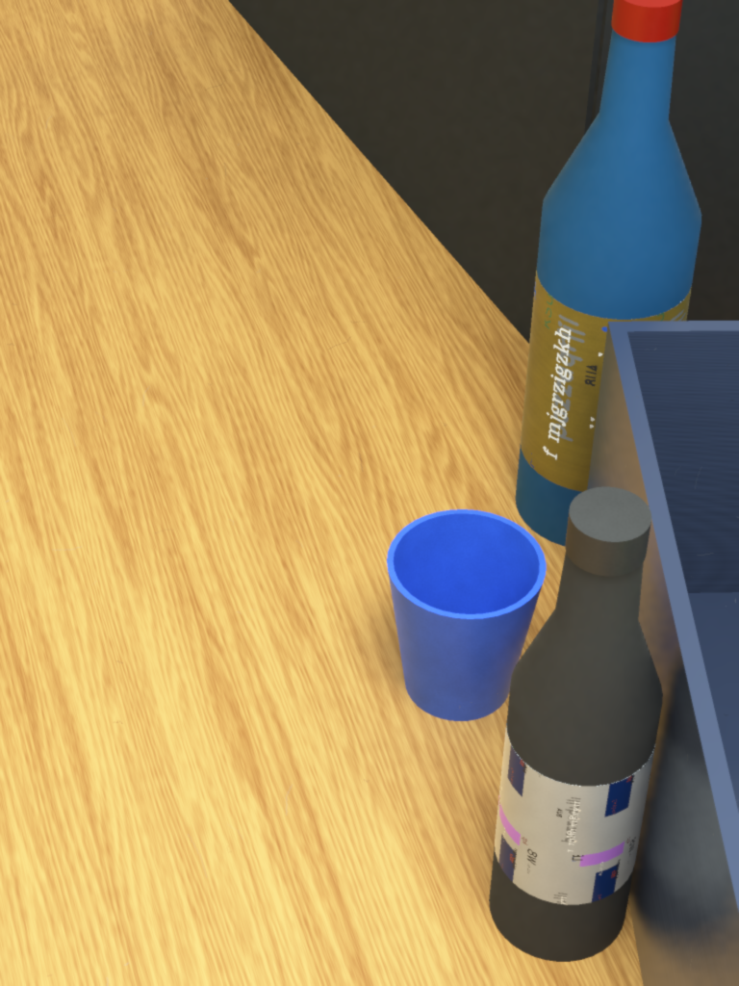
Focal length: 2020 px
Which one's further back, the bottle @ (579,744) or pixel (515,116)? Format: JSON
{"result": "pixel (515,116)"}

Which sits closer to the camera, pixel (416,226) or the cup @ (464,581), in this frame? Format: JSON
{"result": "cup @ (464,581)"}

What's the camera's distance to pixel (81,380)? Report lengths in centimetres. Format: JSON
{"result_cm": 115.5}

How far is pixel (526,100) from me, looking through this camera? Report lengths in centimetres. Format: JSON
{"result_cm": 110.8}

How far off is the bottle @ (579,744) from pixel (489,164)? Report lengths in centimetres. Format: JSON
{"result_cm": 49.4}

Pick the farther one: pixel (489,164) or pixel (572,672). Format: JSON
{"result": "pixel (489,164)"}

